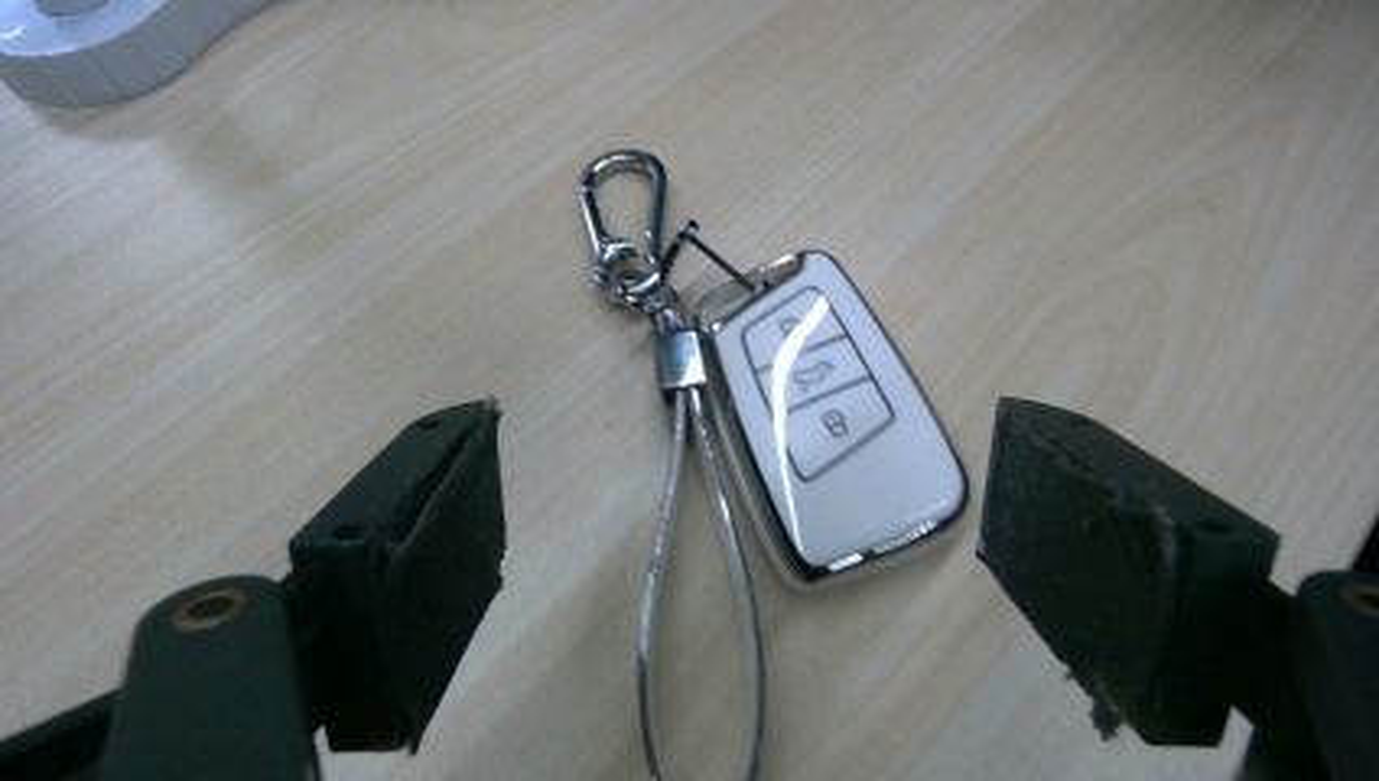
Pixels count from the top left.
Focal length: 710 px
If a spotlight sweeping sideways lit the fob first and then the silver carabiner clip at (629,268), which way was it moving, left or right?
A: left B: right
A

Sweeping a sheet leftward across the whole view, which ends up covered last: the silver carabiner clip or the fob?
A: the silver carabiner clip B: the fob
A

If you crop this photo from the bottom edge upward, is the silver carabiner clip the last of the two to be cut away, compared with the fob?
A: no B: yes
B

